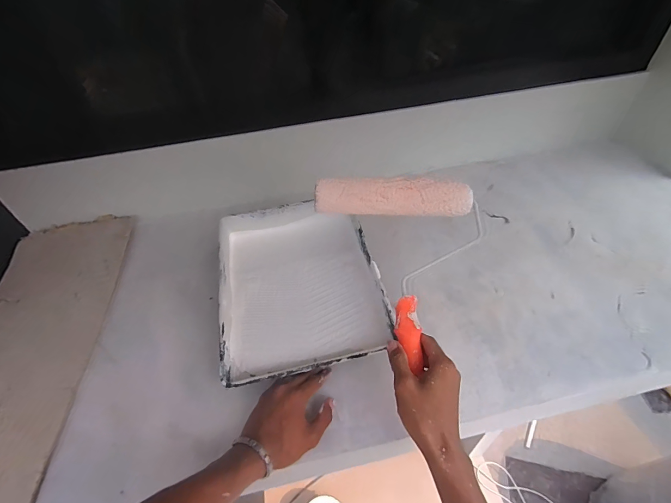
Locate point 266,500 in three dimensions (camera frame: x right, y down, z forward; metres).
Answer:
(-0.472, 1.693, 2.219)

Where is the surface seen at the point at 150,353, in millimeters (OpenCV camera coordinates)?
(-320, 177, 566)

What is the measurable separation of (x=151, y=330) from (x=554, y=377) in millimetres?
673

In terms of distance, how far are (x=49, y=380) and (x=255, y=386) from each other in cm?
33.4

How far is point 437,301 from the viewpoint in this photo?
1.953ft

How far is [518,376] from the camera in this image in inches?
19.23

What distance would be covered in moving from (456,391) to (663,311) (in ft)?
1.47

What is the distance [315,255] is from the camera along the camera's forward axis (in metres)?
0.67

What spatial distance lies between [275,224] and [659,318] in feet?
2.31

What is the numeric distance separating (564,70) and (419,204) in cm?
76.1

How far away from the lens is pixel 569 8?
0.80 m

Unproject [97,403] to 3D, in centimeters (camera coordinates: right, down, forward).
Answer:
(-36.5, 23.4, 50.2)

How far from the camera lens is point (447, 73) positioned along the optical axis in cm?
90.6

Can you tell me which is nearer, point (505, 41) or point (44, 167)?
point (44, 167)

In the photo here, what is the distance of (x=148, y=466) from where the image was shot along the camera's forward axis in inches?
17.28

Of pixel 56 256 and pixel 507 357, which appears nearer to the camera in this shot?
pixel 507 357

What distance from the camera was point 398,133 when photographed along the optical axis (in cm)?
98.0

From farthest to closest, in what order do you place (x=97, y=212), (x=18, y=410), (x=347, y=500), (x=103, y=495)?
1. (x=347, y=500)
2. (x=97, y=212)
3. (x=18, y=410)
4. (x=103, y=495)

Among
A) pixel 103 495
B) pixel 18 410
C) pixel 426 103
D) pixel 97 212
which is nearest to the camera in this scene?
pixel 103 495

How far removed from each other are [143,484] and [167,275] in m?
0.38

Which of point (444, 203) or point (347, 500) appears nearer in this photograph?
point (444, 203)

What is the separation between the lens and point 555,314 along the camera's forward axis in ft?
1.82

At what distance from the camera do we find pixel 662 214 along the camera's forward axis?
2.413ft
